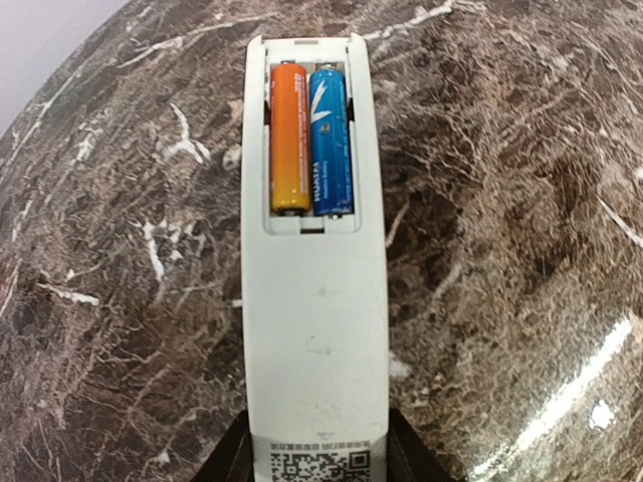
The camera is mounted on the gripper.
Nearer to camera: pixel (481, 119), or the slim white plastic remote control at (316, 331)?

The slim white plastic remote control at (316, 331)

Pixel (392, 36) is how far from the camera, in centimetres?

18.5 cm

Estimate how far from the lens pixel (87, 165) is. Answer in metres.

0.230 m

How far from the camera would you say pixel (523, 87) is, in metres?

0.150 m

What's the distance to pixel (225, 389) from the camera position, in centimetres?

14.6 cm

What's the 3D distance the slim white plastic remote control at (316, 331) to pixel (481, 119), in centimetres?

13.8 cm

